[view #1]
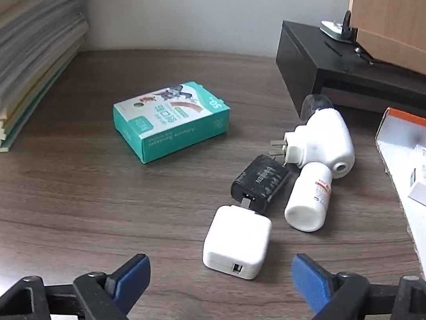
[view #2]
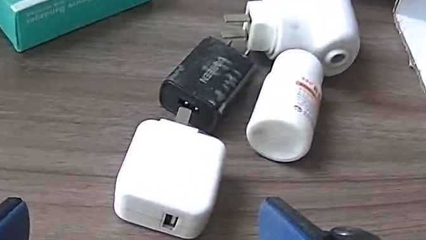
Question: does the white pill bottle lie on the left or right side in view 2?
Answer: right

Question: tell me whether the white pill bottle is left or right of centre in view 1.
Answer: right

